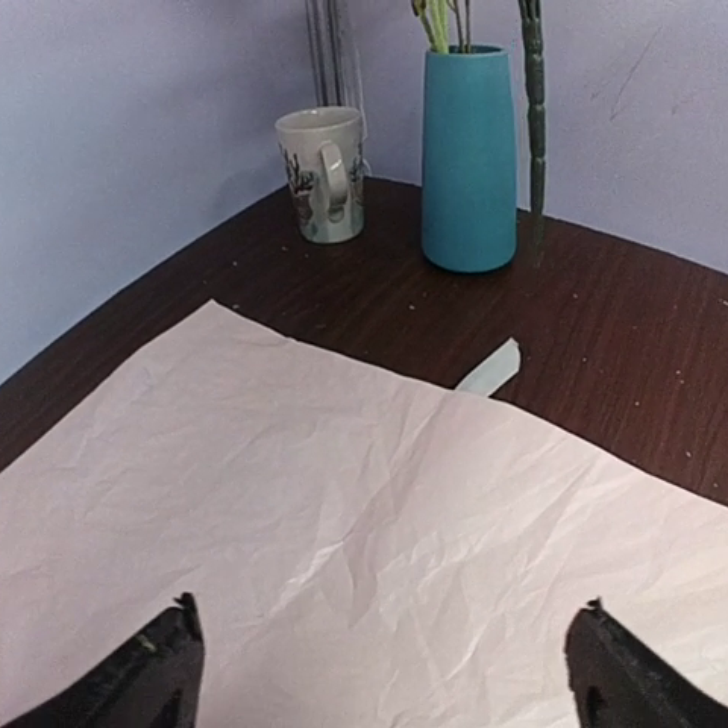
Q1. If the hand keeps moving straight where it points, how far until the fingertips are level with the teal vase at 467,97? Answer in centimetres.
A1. 37.7 cm

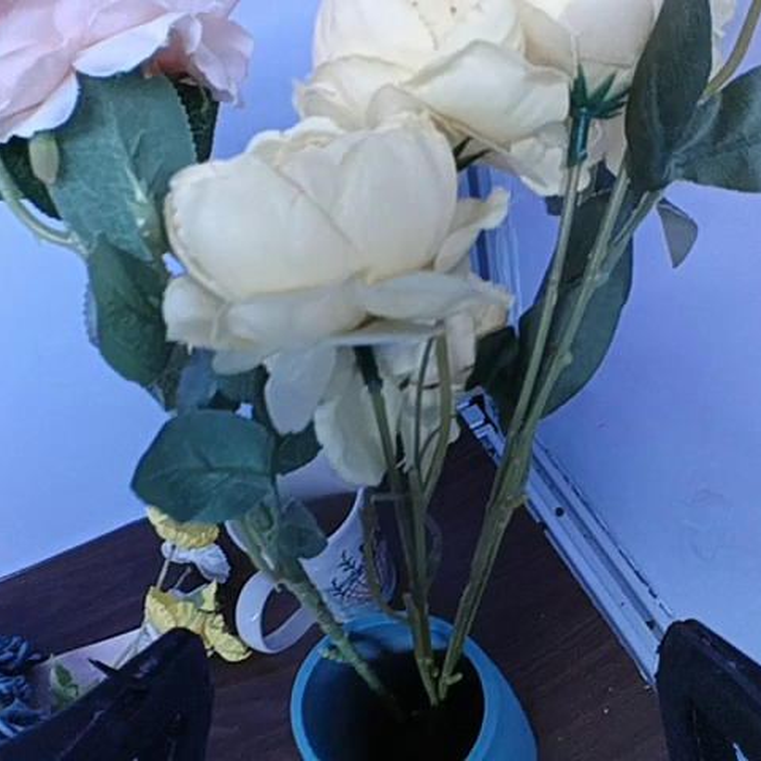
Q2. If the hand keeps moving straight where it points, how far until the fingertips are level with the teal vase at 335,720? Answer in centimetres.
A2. 4.2 cm

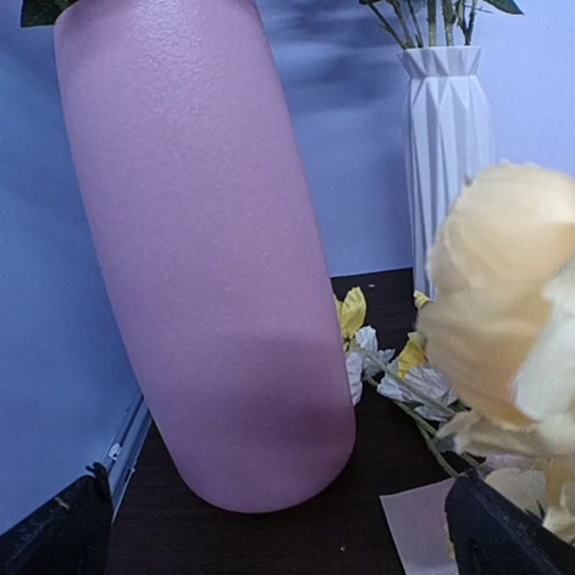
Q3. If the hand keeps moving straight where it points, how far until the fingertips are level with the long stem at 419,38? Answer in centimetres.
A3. 26.1 cm

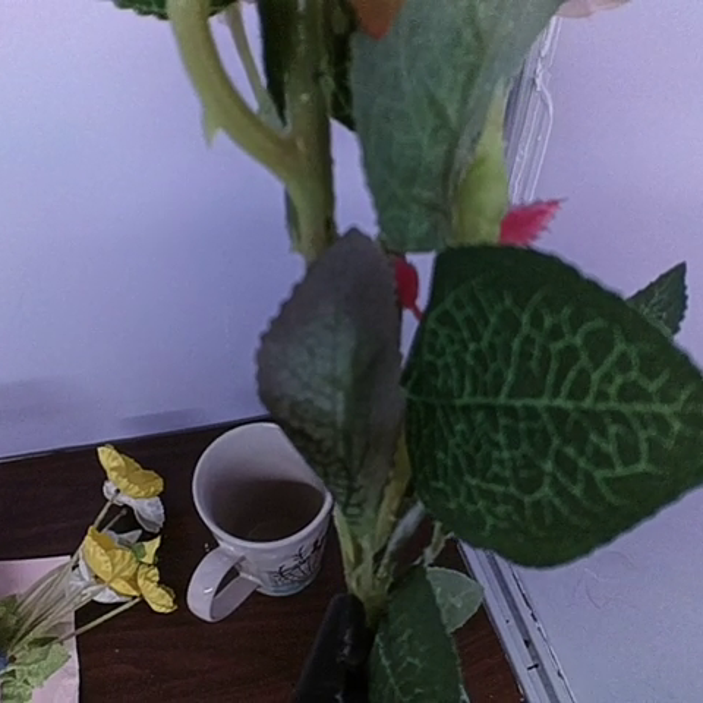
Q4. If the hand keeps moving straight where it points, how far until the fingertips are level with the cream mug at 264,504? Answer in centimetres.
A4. 23.3 cm

